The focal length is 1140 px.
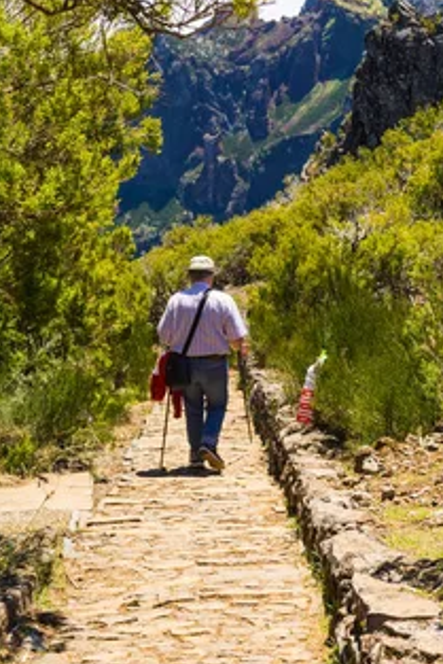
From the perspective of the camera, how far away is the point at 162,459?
11953 mm

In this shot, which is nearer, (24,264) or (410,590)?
(410,590)

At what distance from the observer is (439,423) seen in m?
10.3

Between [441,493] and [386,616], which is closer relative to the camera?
[386,616]

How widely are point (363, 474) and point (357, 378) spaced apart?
1791mm

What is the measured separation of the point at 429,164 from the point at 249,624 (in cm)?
2314

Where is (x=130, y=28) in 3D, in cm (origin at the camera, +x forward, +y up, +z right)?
(860, 232, -70)

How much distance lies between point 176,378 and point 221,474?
1.33m

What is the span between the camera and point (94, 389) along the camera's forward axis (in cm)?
1217

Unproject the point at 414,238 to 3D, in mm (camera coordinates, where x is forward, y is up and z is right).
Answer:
(16794, 1386, 2874)

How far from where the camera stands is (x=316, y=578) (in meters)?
7.84

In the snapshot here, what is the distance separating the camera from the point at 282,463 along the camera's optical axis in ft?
38.1

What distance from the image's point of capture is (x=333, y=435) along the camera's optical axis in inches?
461

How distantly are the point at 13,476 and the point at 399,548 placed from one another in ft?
14.9

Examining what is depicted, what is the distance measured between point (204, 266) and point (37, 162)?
9.56 ft

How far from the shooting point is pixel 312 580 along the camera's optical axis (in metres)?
7.91

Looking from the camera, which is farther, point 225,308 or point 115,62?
point 225,308

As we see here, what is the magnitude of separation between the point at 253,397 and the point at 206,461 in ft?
15.6

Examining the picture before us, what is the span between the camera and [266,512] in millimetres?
10282

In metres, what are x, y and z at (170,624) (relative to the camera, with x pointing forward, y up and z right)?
(7.03, -1.75, -0.30)

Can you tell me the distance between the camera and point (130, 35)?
9.34 meters

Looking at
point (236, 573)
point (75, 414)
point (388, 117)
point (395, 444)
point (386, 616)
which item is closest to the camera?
point (386, 616)

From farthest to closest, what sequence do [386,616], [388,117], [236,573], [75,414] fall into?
[388,117] → [75,414] → [236,573] → [386,616]
